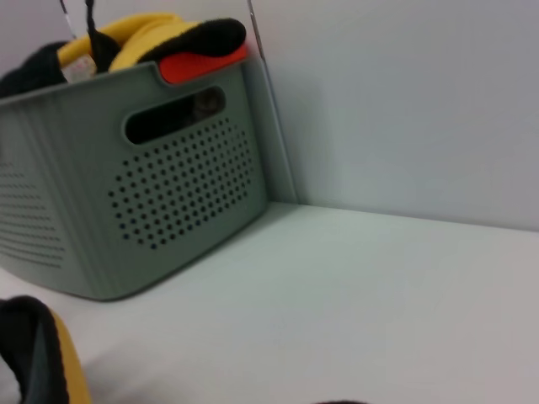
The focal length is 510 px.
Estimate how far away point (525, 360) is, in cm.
29.4
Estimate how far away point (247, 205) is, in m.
0.58
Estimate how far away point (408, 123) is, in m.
0.47
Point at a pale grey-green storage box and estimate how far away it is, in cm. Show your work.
Position in the image: (105, 214)
Endpoints: (102, 75), (144, 287)
Size in pixels = sqrt((144 - 102)^2 + (287 - 75)^2) = 216 px
Real size: about 19.7 cm
Distance from the camera = focal length * real size / size in pixels = 510 * 19.7 / 216 = 46.5 cm
